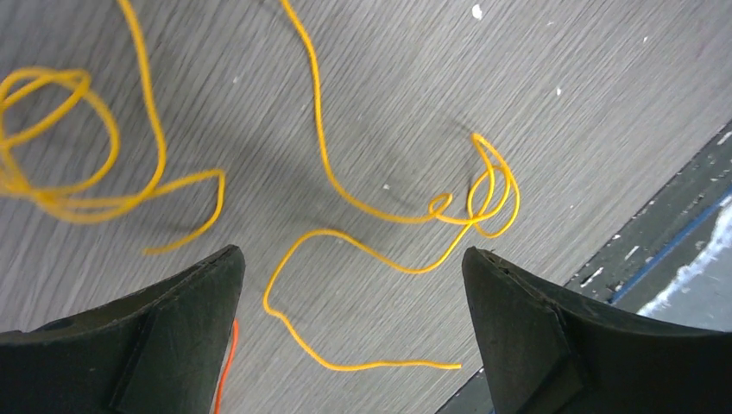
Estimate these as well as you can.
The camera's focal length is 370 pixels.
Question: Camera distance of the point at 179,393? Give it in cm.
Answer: 9.3 cm from the camera.

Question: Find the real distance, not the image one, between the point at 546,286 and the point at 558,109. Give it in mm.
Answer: Around 120 mm, point to point.

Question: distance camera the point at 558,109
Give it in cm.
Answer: Roughly 18.4 cm from the viewpoint.

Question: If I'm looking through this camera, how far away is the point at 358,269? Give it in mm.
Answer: Its depth is about 194 mm.

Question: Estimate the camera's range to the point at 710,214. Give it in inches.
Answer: It's about 10.8 in away.

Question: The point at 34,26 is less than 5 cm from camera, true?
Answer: nope

